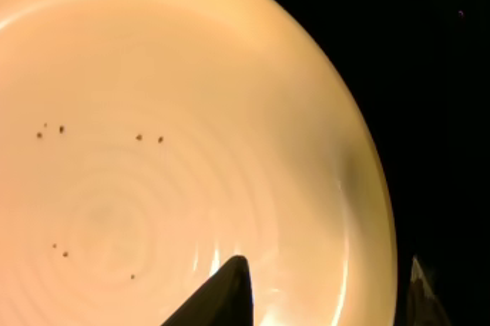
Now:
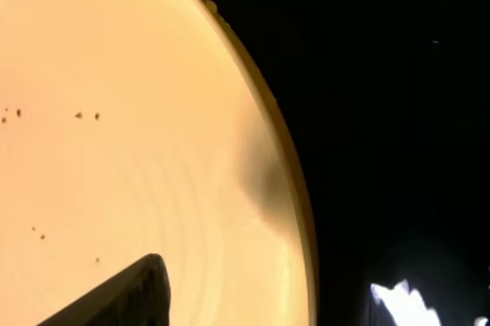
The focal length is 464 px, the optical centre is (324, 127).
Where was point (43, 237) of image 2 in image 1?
[66, 254]
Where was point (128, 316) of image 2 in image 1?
on the gripper
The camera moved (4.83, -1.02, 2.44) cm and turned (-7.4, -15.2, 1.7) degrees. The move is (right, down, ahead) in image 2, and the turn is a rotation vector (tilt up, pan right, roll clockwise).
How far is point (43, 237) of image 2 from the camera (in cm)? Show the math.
Match in image 1: (66, 254)
Lens distortion: small
Without the rotation = (66, 254) rotated by (7.4, 15.2, -1.7) degrees = (216, 187)
Disparity in x = 216 - 43 = 173 px
Pixels from centre = 216 - 324 = -108 px
Depth = (focal length · move right - pixels from centre · move ahead) / disparity = (464 · 4.83 - (-108) · 2.44) / 173 = (2241.12 - (-263.52)) / 173 = 2504.64 / 173 = 14.5 cm
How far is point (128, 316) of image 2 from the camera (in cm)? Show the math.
Match in image 1: it moves with the camera, so can't triangulate
Depth by eye ≈ 8.6 cm
